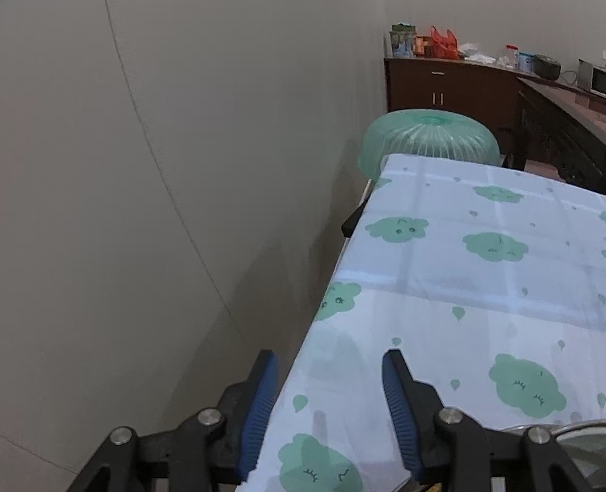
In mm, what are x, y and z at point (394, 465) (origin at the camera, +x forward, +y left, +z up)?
(146, -55, -134)

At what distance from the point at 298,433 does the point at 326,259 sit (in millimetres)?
932

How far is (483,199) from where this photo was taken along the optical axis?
33.6 cm

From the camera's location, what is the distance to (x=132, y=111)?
0.32 m

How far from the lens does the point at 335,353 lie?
220 millimetres

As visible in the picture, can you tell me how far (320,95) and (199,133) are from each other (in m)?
0.59

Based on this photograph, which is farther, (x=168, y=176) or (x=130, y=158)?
(x=168, y=176)

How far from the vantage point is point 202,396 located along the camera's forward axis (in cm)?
49.2

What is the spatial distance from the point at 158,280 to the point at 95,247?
11.9 centimetres

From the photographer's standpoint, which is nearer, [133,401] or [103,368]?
[103,368]

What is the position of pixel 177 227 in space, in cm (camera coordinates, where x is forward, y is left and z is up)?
(43.5, 18.9, 3.1)

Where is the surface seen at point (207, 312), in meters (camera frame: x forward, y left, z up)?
(0.510, 0.170, -0.113)

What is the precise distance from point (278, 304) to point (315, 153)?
0.48m

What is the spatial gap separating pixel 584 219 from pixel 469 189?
0.18 m

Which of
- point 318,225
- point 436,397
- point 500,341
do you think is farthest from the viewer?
point 318,225

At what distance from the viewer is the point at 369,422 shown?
0.17 m

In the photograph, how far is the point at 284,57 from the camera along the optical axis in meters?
0.66

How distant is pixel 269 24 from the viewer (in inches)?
22.44

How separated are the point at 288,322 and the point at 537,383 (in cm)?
72.4

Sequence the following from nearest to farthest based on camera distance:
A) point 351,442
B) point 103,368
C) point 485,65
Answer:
point 351,442 → point 103,368 → point 485,65

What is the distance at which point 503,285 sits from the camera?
232 mm

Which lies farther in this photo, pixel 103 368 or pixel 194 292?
pixel 194 292

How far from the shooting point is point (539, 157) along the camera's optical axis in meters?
0.94
